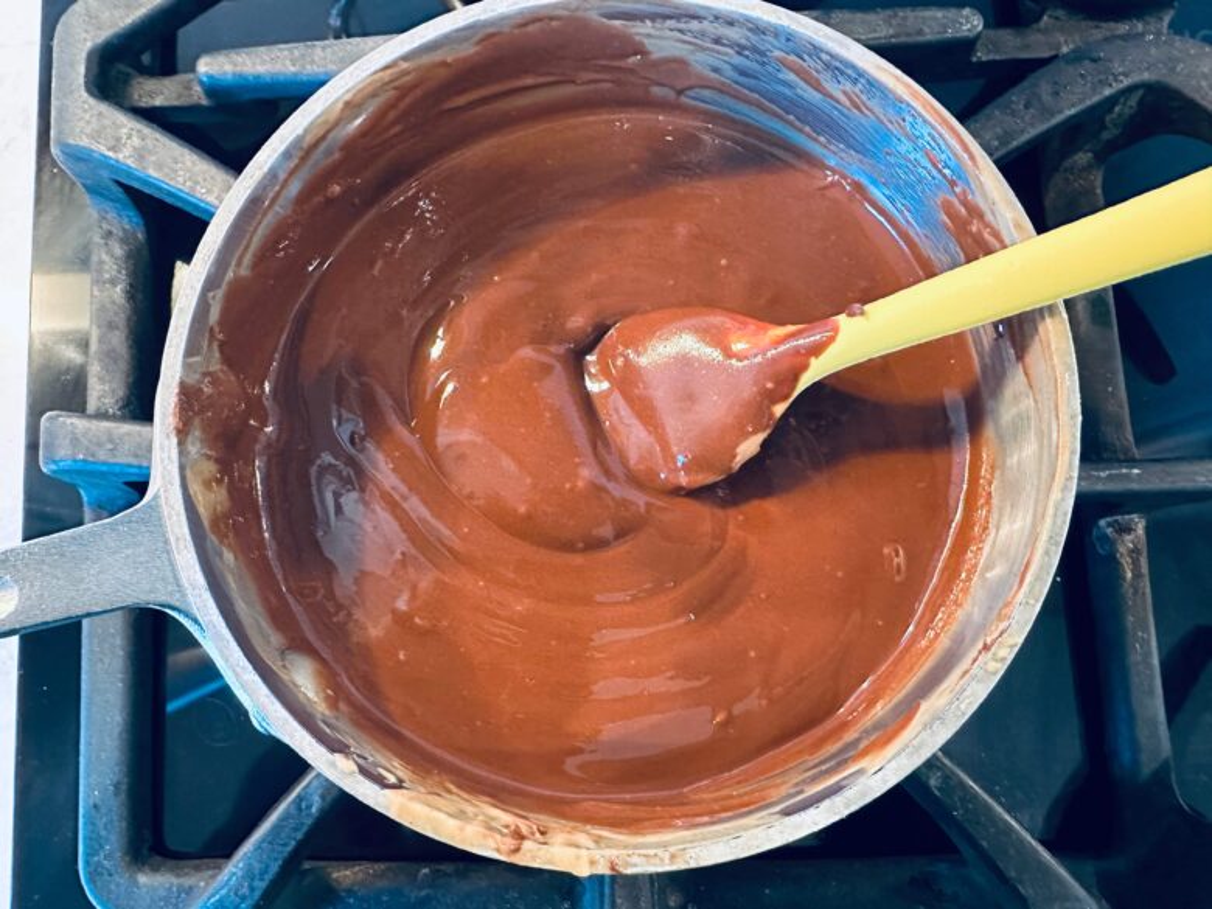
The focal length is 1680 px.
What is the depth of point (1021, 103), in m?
0.376
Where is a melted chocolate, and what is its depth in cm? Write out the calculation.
Position in the image: (515, 470)
Edges: (359, 128), (801, 755)
Apparent size = √((801 − 359)² + (755 − 128)²) = 767 px
Actual size ≈ 17.0 cm
Depth = focal length × actual size / apparent size = 1680 × 17.0 / 767 = 37.2 cm
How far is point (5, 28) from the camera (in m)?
0.440
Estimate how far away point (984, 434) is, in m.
0.378
